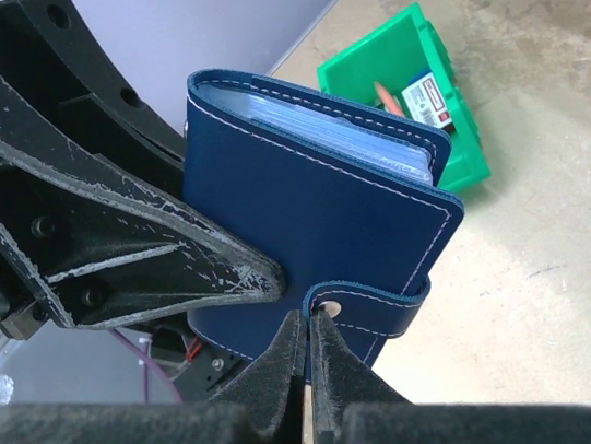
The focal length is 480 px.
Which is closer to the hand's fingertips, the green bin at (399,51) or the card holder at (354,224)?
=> The card holder
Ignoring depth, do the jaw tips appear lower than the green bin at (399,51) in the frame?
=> Yes
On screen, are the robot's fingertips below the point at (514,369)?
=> No
